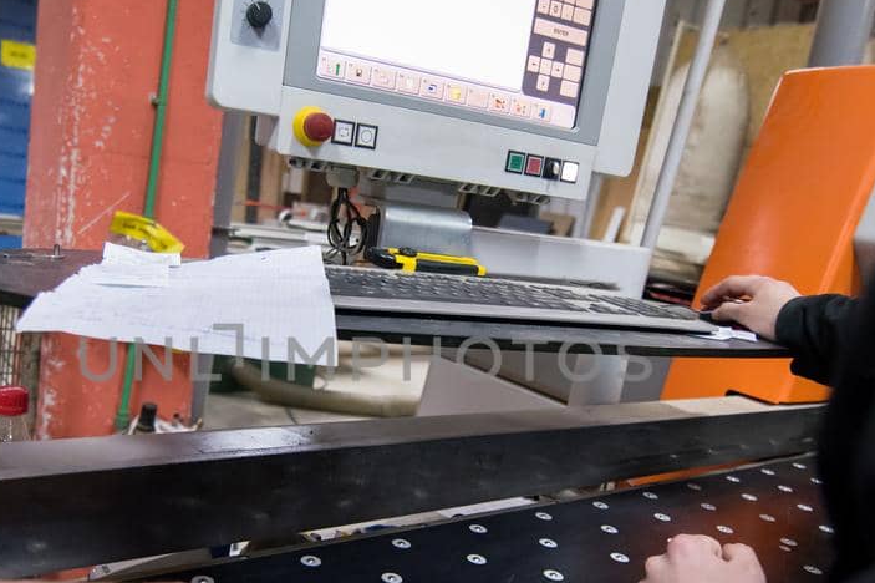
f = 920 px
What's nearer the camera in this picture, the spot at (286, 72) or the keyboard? The keyboard.
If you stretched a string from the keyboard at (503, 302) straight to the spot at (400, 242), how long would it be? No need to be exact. Roughly 12 inches.
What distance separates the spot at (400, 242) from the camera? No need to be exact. Roughly 46 inches.
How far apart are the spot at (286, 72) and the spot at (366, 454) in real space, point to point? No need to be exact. Roughly 18 inches.
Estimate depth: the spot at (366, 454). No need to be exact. Roughly 35 inches.
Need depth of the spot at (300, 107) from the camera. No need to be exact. Roughly 41 inches.
